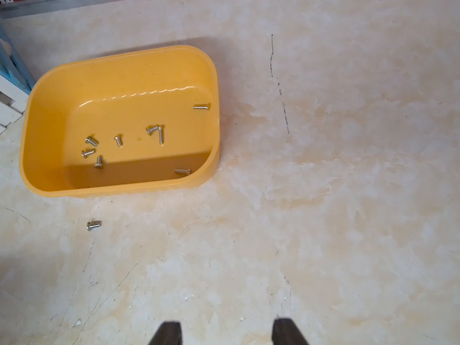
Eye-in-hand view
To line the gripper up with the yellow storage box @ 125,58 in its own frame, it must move 6.6 centimeters up.
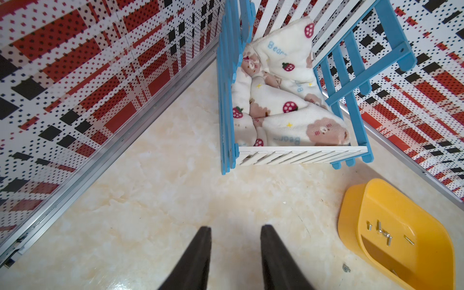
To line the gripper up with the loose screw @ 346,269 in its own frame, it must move 29.8 centimeters down.
